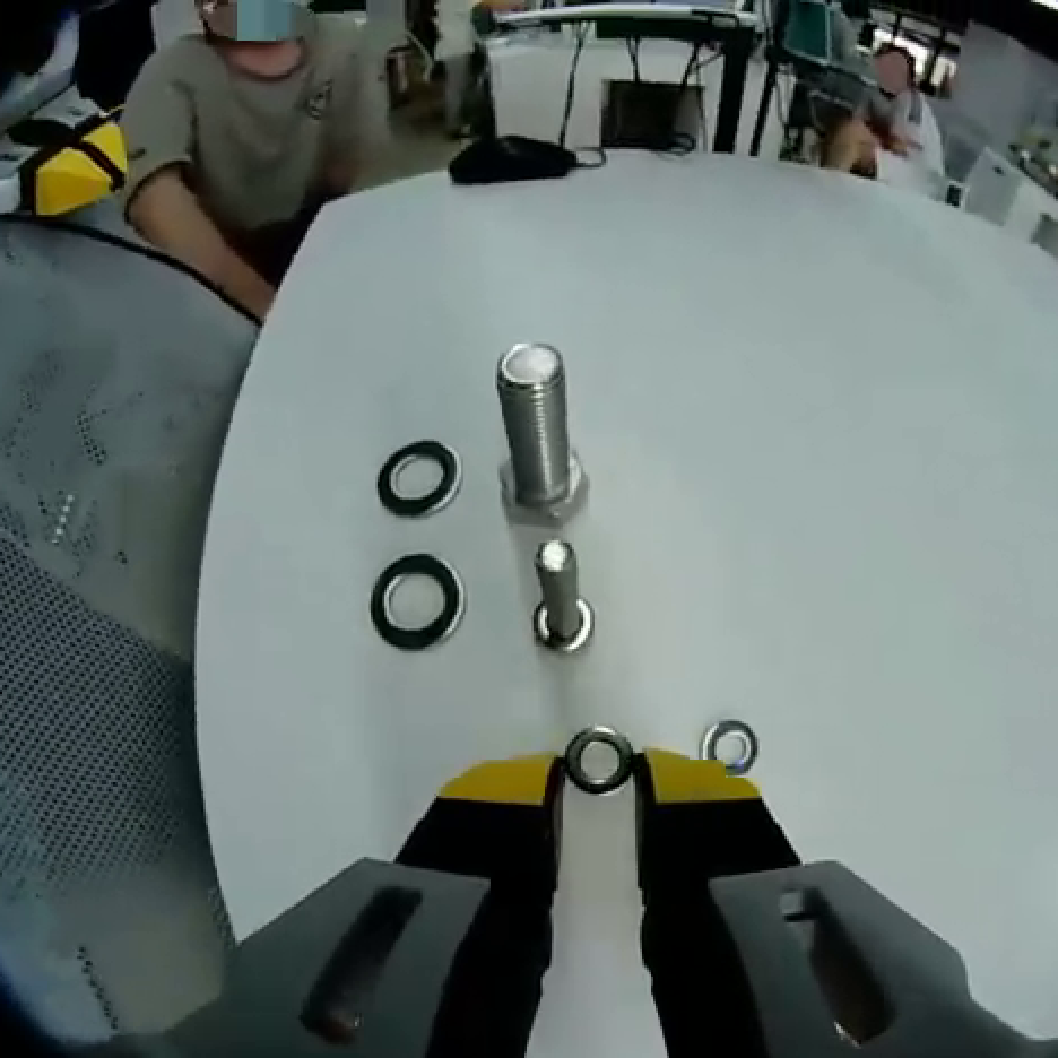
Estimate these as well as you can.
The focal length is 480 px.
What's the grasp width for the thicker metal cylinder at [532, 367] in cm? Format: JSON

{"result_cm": 1.8}

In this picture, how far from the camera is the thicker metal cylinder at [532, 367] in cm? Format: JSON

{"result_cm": 12.1}

